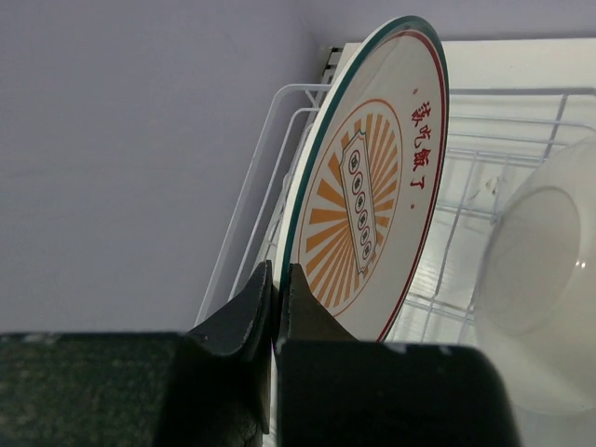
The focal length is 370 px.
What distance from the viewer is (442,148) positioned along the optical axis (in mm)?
241

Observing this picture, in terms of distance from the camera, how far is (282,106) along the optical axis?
52.4 centimetres

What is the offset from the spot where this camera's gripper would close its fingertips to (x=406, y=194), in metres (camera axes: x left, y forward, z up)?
(-0.075, 0.081, 0.038)

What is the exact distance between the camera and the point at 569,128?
36.4 cm

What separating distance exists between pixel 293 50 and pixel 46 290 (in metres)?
0.426

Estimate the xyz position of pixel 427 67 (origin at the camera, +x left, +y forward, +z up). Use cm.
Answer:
(-6.8, 18.9, 8.3)

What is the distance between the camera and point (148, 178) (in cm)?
38.4

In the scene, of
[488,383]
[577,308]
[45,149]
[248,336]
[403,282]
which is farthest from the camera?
[45,149]

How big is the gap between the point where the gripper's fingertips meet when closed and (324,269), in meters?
0.036

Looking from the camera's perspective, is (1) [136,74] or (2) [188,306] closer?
(1) [136,74]

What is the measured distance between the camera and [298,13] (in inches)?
20.00

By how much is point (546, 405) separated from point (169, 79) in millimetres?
418

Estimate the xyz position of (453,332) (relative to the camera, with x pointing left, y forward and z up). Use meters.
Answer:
(-0.159, 0.368, -0.109)

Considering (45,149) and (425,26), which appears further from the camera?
(45,149)

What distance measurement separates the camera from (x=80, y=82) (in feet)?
1.026

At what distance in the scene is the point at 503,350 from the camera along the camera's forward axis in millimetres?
228

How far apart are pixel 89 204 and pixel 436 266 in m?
0.356

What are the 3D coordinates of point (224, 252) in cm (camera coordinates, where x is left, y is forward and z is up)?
(9.7, 49.6, -3.7)

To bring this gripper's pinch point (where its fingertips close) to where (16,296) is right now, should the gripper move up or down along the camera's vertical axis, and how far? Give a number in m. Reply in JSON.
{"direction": "down", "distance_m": 0.044}

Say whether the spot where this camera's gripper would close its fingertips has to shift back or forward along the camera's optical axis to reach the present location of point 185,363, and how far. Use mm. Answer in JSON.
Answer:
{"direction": "back", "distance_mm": 112}

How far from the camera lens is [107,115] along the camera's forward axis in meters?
0.337

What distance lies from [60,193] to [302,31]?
1.281 ft

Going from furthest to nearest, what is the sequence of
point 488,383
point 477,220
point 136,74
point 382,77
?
point 477,220
point 136,74
point 382,77
point 488,383

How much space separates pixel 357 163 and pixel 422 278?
25.9 centimetres

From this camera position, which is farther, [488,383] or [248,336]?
[248,336]

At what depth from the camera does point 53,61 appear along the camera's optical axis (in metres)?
0.294

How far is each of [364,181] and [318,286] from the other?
0.058 metres
